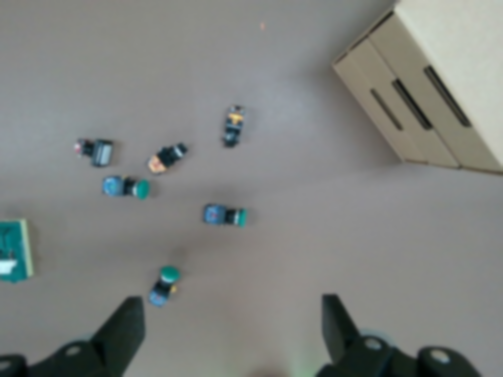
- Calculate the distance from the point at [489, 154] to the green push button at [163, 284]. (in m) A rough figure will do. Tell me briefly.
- Roughly 0.58 m in a straight line.
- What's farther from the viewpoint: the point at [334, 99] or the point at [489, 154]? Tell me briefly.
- The point at [334, 99] is deeper.
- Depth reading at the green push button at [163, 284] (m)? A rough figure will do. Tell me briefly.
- 0.61 m, roughly.
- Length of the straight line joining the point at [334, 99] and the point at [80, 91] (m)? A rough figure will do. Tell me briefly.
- I'd say 0.49 m.
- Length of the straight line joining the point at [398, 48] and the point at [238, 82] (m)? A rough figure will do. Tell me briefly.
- Somewhere around 0.29 m.
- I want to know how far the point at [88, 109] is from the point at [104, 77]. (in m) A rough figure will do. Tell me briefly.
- The distance is about 0.07 m.
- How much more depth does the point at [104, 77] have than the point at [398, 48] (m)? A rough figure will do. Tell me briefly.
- Approximately 0.20 m.
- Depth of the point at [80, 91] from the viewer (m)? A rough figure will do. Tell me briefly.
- The camera is 0.57 m from the point at [80, 91].
